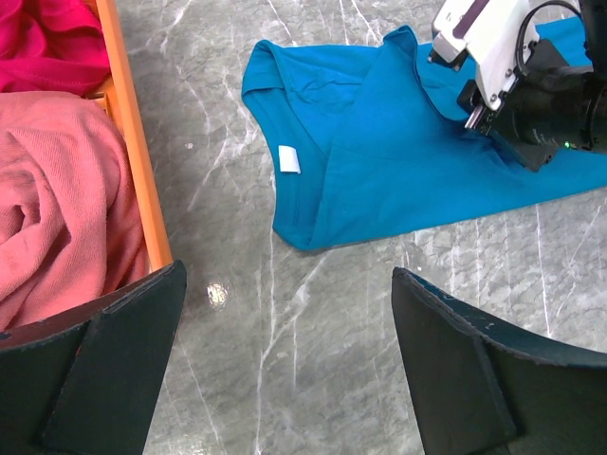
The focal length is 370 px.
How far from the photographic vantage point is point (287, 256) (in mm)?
348

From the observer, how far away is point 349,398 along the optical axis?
0.323 m

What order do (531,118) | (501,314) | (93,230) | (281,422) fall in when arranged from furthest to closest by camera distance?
(501,314), (281,422), (531,118), (93,230)

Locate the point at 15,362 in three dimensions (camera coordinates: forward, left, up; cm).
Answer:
(6.2, 4.8, -2.2)

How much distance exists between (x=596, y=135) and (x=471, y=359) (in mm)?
235

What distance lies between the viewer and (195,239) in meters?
0.337

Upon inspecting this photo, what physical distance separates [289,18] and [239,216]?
9.67 inches

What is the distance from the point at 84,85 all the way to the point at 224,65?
0.453 ft

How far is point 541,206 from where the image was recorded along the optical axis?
1.352ft

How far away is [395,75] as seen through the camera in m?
0.411

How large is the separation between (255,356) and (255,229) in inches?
4.47

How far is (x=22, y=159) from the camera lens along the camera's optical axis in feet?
0.520

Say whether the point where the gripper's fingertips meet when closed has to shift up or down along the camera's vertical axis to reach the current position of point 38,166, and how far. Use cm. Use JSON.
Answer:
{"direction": "up", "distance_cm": 4.5}

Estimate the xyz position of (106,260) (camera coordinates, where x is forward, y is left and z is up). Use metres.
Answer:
(0.174, 0.092, -0.014)

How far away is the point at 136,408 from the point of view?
10.6 centimetres

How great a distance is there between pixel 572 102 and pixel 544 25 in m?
0.340

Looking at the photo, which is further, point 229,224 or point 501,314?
point 501,314

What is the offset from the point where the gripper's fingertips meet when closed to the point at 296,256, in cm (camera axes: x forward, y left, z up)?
(20.0, 0.0, -0.7)

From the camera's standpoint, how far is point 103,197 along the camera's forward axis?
6.28 inches

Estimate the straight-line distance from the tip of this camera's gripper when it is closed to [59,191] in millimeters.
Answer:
100

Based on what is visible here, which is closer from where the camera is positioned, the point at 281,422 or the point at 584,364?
the point at 584,364

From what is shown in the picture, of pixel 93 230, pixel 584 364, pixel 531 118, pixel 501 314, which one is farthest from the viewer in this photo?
pixel 501 314

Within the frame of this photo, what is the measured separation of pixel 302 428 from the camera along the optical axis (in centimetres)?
31.0

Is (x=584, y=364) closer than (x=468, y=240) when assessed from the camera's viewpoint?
Yes

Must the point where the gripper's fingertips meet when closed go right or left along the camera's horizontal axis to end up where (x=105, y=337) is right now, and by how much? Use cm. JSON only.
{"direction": "left", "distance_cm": 4.2}

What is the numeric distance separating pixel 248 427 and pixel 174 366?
79 millimetres

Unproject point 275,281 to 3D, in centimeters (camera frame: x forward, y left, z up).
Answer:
(34.0, 2.4, -4.7)
